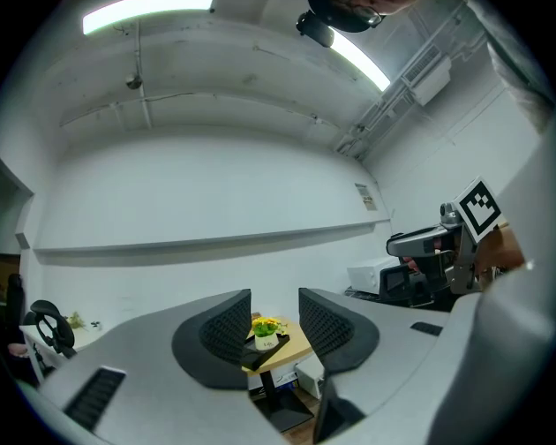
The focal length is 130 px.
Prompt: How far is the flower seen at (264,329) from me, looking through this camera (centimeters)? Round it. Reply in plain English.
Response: The flower seen at (264,329) lies at roughly 58 centimeters from the camera.

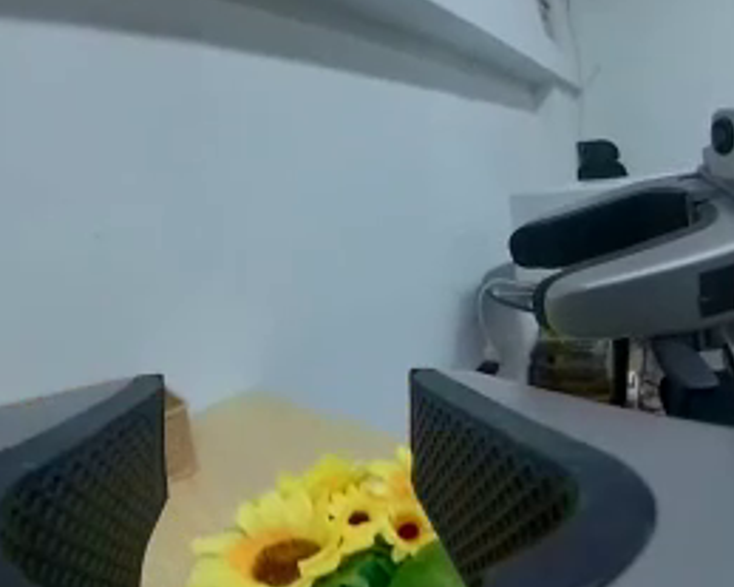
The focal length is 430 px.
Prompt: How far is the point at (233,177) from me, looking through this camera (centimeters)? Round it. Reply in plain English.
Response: The point at (233,177) lies at roughly 66 centimeters from the camera.

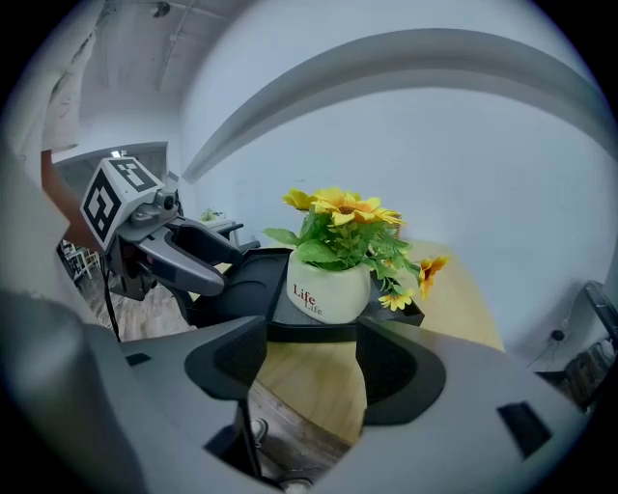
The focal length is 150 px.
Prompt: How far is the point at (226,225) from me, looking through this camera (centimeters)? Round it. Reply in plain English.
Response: The point at (226,225) lies at roughly 121 centimeters from the camera.

